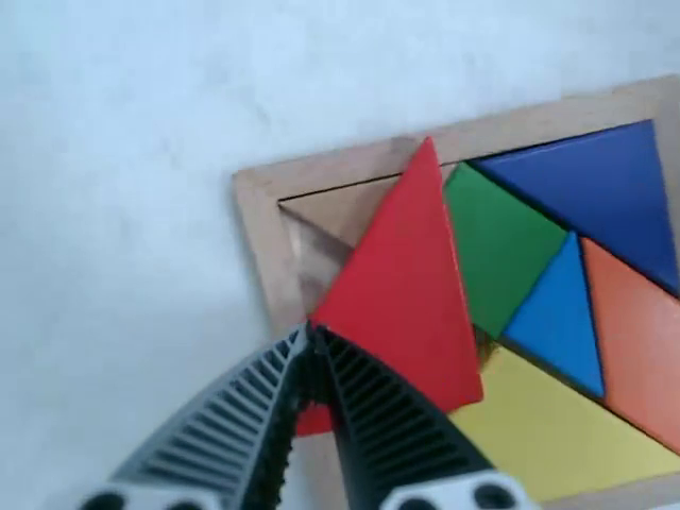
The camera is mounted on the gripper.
Find the distance between the small light blue triangle seen at <558, 320> and the camera.
A. 3.6 inches
B. 5.1 inches
C. 10.0 inches
D. 7.1 inches
B
Find the distance between the point at <454, 19> and the camera.
A. 9.3 inches
B. 4.8 inches
B
Find the distance between the large red triangle seen at <409, 288> and the camera.
A. 4.9 inches
B. 2.1 inches
C. 7.4 inches
D. 3.2 inches
A
Find the distance between the point at <354, 300> and the camera.
A. 4.9 inches
B. 7.8 inches
C. 3.1 inches
D. 12.3 inches
A
Find the distance between the green square seen at <499, 250> and the camera.
A. 5.0 inches
B. 10.7 inches
A
